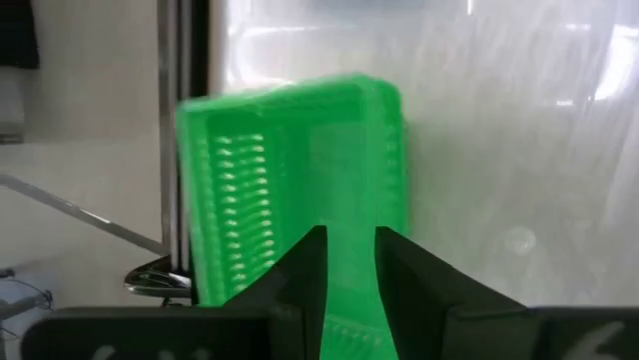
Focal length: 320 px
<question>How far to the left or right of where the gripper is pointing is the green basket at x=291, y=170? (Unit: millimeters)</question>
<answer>Laterally, the green basket at x=291, y=170 lies away from the gripper tips by 31 mm to the left.</answer>
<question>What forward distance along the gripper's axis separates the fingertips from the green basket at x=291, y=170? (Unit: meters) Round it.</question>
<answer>In the gripper's forward direction, the gap from the tips to the green basket at x=291, y=170 measures 0.10 m.</answer>
